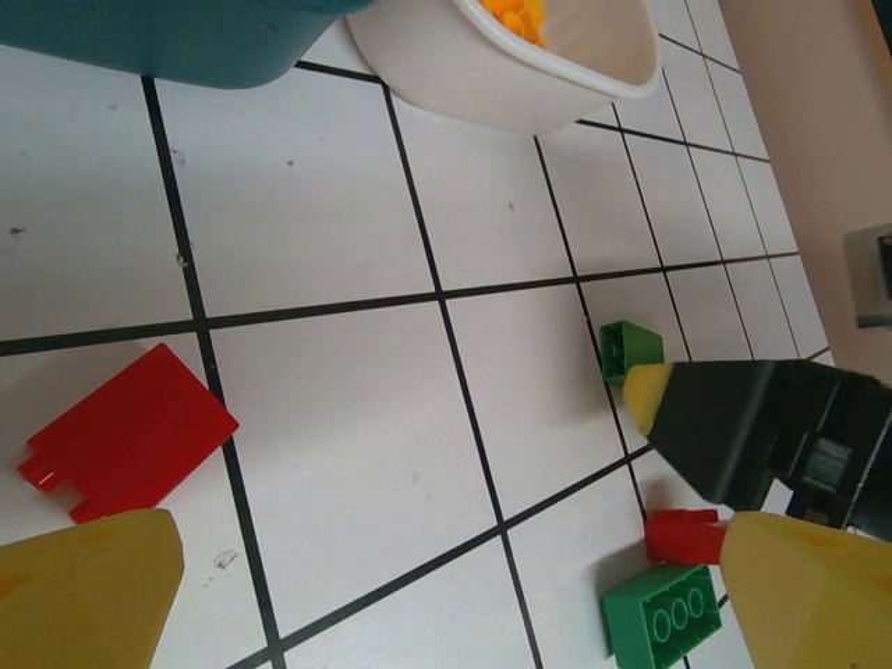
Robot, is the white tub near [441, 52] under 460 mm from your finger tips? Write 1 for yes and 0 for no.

1

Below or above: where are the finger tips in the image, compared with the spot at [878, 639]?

above

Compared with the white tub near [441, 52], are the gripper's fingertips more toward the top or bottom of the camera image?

bottom

